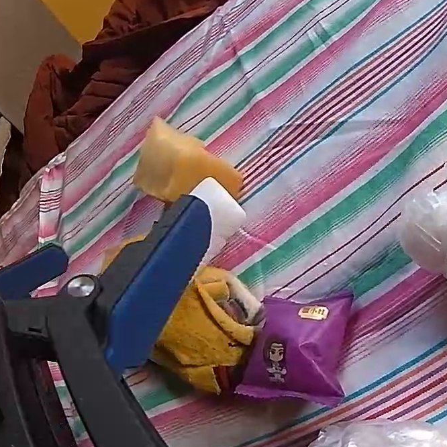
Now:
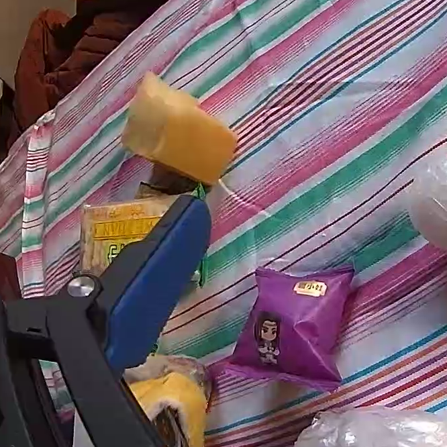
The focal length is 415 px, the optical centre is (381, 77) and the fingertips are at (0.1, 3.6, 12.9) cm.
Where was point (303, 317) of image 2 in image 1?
[307, 339]
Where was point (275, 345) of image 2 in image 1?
[282, 365]
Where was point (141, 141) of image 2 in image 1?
[151, 182]
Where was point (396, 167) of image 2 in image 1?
[389, 199]
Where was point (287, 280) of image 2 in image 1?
[292, 306]
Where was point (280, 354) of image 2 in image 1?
[287, 373]
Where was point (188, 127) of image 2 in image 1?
[195, 168]
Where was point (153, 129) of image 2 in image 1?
[162, 170]
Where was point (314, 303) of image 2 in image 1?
[317, 325]
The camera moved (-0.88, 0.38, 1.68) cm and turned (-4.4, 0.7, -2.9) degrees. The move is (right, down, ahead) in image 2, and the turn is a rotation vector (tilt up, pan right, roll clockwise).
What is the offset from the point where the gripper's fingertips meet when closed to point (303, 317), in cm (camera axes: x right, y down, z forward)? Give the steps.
In image 1: (307, 339)
Lens distortion: too large to triangulate
Estimated depth ≈ 15.2 cm
Right of the camera ≈ -3.3 cm
Down from the camera ≈ 10.1 cm
From the fingertips = (right, down, depth) - fingertips = (-3.3, 10.1, 15.2) - (0.1, 3.6, 12.9) = (-3.4, 6.5, 2.3) cm
If I closed now, would that point be between the fingertips? no
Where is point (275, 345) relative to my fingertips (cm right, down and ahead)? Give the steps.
In image 1: (282, 365)
Lens distortion: too large to triangulate
Estimated depth ≈ 14.5 cm
Right of the camera ≈ -4.5 cm
Down from the camera ≈ 11.4 cm
From the fingertips = (right, down, depth) - fingertips = (-4.5, 11.4, 14.5) - (0.1, 3.6, 12.9) = (-4.6, 7.8, 1.6) cm
If I closed now, would that point be between the fingertips? no
